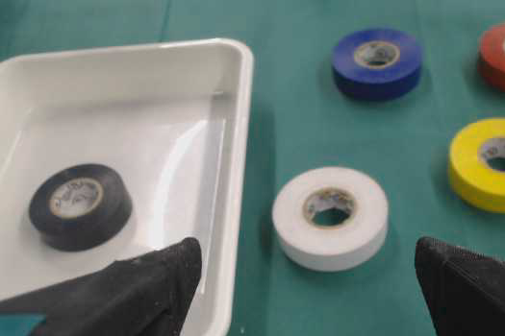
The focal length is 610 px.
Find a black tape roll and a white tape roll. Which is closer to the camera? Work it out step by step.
Black tape roll: pixel (82, 205), depth: about 42.6 cm
White tape roll: pixel (317, 245), depth: about 38.5 cm
Depths: 38.5 < 42.6
Answer: white tape roll
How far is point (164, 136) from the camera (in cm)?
49.0
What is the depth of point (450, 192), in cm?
42.6
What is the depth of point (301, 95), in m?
0.507
